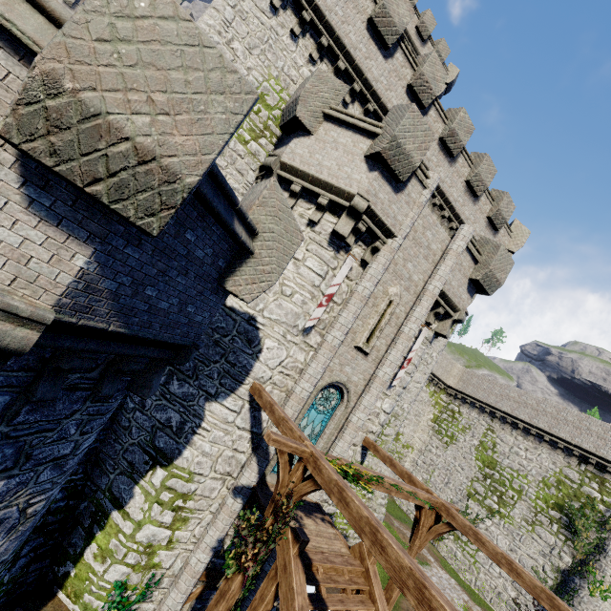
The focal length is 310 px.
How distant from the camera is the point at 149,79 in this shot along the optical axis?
2.63 m

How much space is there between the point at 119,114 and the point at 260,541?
278 inches

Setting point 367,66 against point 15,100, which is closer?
point 15,100

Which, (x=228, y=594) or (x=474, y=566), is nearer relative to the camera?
(x=228, y=594)

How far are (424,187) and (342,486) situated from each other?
9719mm

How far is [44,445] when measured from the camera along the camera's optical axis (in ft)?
15.5

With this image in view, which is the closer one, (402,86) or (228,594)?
(228,594)

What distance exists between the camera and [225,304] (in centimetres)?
992

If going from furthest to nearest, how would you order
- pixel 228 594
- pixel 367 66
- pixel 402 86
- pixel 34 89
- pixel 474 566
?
1. pixel 474 566
2. pixel 402 86
3. pixel 367 66
4. pixel 228 594
5. pixel 34 89

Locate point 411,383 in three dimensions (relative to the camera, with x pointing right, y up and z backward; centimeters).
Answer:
(644, -471, -1848)

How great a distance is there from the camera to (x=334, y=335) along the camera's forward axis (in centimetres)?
1005

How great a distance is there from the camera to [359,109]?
13.3 metres

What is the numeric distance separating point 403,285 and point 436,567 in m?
23.5

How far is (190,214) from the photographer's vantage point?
13.8ft

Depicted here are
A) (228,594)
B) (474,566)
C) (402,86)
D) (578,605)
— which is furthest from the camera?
(474,566)

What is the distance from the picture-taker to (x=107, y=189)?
279 centimetres

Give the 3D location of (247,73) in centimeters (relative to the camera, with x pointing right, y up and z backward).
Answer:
(-205, 823, -1086)

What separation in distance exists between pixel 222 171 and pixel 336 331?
278 inches

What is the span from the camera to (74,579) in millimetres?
8672

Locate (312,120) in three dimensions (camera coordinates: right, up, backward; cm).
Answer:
(24, 616, -1018)

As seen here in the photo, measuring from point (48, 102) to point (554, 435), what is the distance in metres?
34.4

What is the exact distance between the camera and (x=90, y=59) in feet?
7.95

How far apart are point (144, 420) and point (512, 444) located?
30.8 metres
